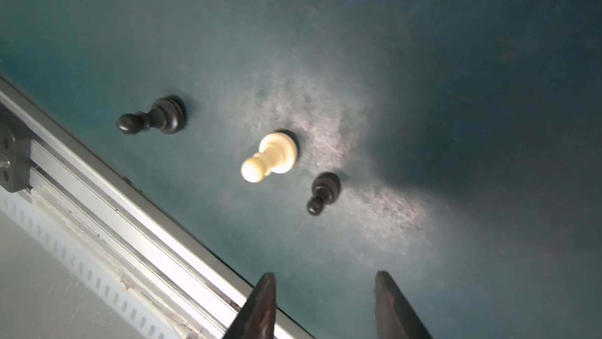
(1) Suppose you drive the end effector forward by 10 centimeters. Would you still come up short of the small cream pawn at (277, 155)?
Solution: No
(2) how far left or right do the fingers have to go to be in line with the small cream pawn at (277, 155)
Give it in centimetres. Round it.
Solution: Left by 2 centimeters
